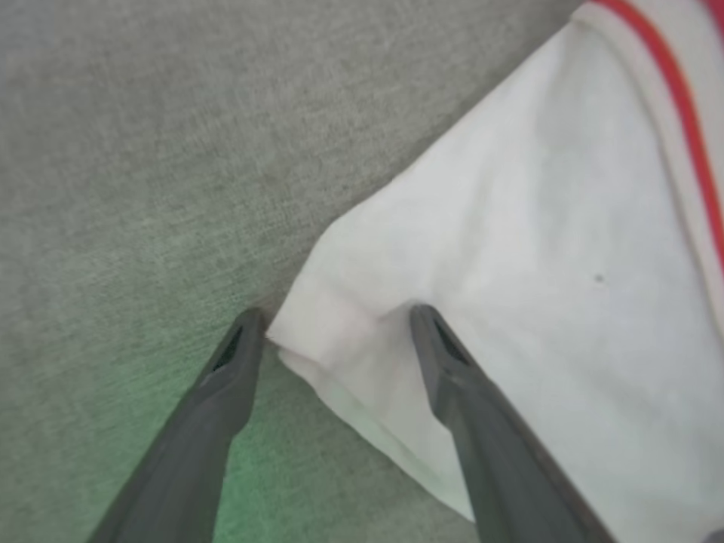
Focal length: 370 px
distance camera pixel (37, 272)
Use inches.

Its depth is about 4.3 in.

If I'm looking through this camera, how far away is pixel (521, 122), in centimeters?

Roughly 11.3 cm from the viewpoint.

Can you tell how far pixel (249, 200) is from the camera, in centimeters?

11.7 cm, roughly.

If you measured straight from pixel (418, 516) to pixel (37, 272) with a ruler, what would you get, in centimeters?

Straight line: 14.3 cm.

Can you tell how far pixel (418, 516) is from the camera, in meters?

That's 0.118 m.

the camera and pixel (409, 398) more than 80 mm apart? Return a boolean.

true

